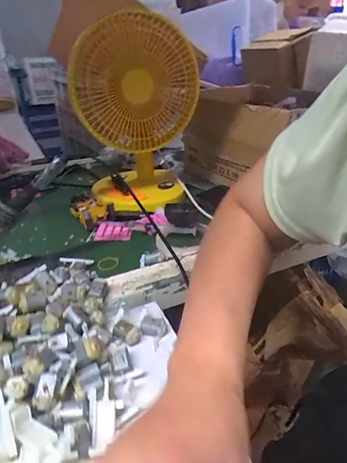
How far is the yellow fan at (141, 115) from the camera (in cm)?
61.4
